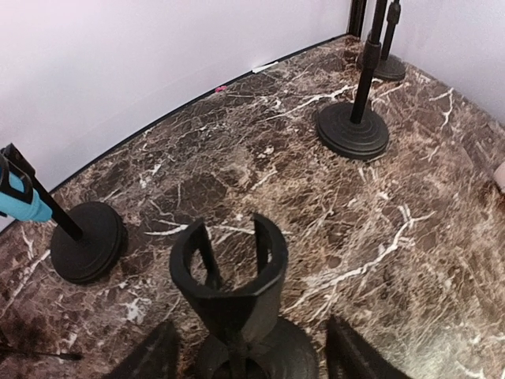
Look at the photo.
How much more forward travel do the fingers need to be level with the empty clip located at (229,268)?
In the gripper's forward direction, the gap from the tips to the empty clip located at (229,268) measures 15.7 centimeters.
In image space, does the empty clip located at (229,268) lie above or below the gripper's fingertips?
The empty clip located at (229,268) appears above the gripper's fingertips in the photo.
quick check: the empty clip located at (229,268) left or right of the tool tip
In the photo, the empty clip located at (229,268) is found to the left of the gripper.
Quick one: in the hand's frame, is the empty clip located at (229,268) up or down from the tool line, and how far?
For the arm to point straight at the empty clip located at (229,268), its up/down shift in gripper coordinates is 10.0 centimeters down.
